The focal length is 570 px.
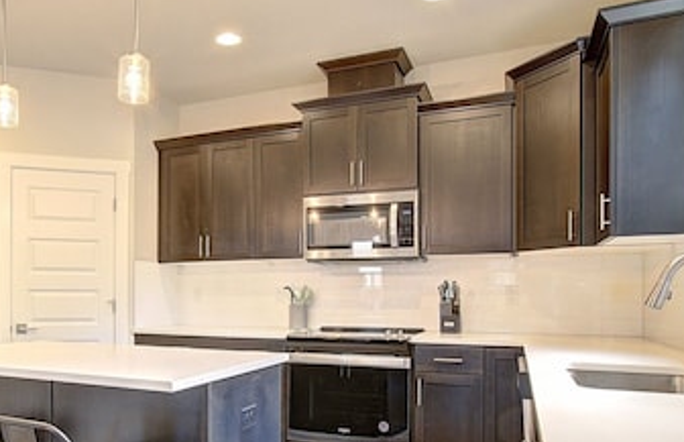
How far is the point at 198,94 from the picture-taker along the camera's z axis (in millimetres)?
4770

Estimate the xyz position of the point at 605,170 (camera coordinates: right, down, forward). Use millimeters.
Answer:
(1133, -202, 2848)

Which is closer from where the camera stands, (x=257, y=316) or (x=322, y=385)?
(x=322, y=385)

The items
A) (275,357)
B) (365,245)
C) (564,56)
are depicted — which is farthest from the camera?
(365,245)

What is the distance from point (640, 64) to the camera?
8.98 feet

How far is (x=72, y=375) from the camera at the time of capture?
1650mm

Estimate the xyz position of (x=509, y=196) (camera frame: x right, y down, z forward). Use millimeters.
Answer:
(994, -125, 3831)

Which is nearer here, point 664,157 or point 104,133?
point 664,157

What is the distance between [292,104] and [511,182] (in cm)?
172

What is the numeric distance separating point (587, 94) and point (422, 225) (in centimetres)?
119

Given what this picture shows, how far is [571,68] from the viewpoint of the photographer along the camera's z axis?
3349 millimetres

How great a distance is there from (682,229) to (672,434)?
1.72 meters

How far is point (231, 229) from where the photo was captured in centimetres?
440

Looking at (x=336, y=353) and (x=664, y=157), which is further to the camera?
(x=336, y=353)

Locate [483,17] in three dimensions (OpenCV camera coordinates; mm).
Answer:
(780, -1166, 3748)

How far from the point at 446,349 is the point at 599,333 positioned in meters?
1.00

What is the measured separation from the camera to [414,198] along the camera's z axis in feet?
13.0

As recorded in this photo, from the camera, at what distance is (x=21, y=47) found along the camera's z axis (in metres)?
3.70

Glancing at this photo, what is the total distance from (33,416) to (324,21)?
2772 mm

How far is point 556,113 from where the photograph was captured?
11.3 ft

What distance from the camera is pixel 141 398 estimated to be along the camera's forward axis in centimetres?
182

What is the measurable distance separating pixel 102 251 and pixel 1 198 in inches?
31.9

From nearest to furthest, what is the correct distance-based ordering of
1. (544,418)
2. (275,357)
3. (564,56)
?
(544,418)
(275,357)
(564,56)
